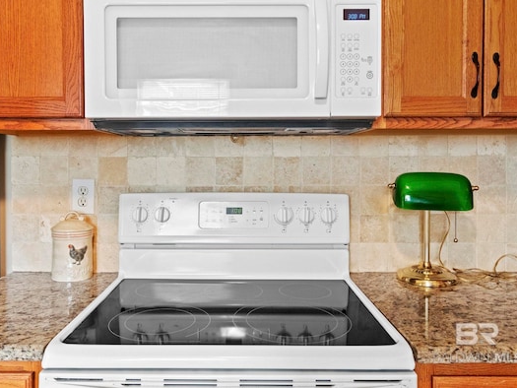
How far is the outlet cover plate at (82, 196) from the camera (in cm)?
166.1
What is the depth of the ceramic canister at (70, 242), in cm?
154.4
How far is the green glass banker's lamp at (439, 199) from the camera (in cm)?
145.5
